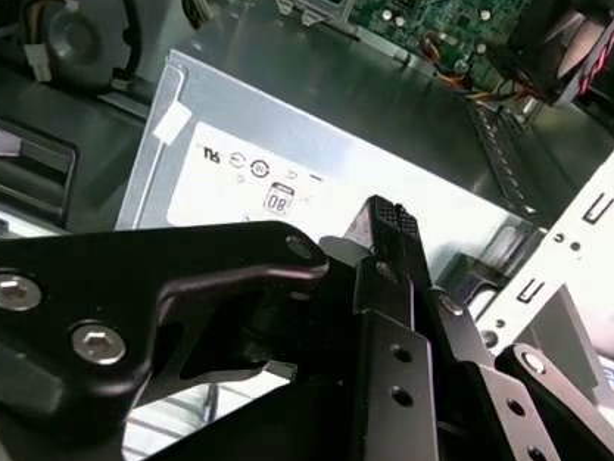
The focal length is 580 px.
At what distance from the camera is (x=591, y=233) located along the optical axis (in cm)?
19.1

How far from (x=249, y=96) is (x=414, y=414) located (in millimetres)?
142

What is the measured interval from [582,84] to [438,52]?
14.6 centimetres

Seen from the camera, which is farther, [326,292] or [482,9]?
[482,9]

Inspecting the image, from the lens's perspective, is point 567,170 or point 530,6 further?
point 530,6

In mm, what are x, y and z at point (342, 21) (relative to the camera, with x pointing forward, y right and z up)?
(300, 18, 105)

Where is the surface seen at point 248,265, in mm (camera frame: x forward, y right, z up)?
(102, -10, -6)

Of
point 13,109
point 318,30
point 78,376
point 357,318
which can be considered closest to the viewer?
point 78,376

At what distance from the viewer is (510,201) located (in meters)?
0.22

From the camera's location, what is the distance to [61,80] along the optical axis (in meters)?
0.35

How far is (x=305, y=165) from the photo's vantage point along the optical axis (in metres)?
0.21

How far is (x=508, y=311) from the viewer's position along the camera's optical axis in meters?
0.21

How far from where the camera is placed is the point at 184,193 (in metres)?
0.22

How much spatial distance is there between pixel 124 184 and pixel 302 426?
240mm

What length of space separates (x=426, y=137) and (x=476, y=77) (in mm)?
110

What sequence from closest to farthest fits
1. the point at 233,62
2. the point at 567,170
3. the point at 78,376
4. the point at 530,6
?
the point at 78,376
the point at 233,62
the point at 567,170
the point at 530,6

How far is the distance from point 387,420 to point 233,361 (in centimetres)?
3.8

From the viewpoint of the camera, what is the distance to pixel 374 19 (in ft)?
1.02

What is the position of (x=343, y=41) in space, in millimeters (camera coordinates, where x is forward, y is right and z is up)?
(302, 19, 95)

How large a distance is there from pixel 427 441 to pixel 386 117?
174 millimetres

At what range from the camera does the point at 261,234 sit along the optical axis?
0.371 ft

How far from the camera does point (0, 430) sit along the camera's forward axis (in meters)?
0.07

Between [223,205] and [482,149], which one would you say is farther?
[482,149]
